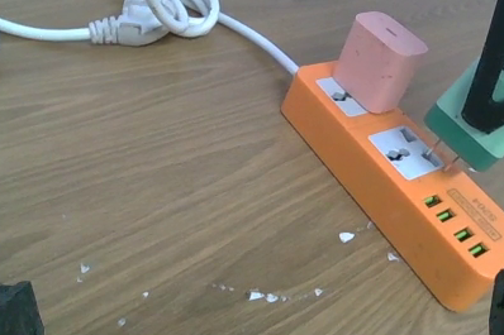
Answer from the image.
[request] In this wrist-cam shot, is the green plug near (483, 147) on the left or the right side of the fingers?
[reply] Right.
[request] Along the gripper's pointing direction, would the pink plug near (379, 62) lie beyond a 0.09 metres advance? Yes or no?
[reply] Yes.
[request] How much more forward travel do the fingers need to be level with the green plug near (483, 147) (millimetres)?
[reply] 143 millimetres.
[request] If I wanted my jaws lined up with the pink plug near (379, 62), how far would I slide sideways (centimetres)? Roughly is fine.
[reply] Right by 6 centimetres.
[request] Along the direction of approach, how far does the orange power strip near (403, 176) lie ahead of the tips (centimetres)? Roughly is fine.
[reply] 15 centimetres.
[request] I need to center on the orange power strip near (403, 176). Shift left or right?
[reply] Right.
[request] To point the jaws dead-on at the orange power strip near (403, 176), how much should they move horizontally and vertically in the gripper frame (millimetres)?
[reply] Right by 72 millimetres, then down by 57 millimetres.
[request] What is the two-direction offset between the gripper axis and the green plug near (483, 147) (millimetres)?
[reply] Right by 106 millimetres, then down by 36 millimetres.
